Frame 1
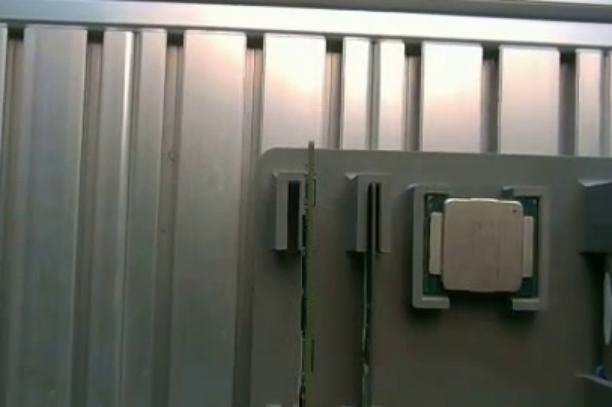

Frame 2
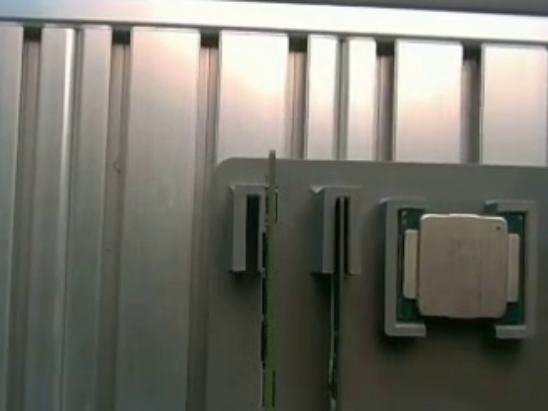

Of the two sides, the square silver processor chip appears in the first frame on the right.
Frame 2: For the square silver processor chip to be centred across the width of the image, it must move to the left.
